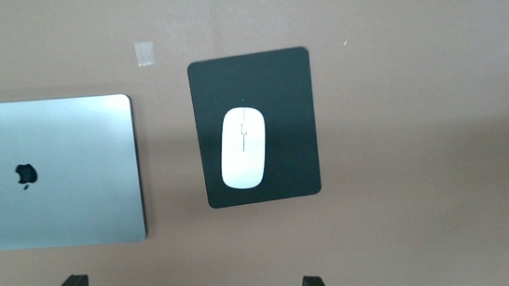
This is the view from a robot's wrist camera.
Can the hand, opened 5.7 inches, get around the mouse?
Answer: Yes.
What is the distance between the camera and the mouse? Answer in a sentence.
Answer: Along the camera's viewing axis, the mouse is 19.3 inches out.
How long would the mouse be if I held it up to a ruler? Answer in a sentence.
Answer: The real-world length of the mouse comes to approximately 4.5 inches.
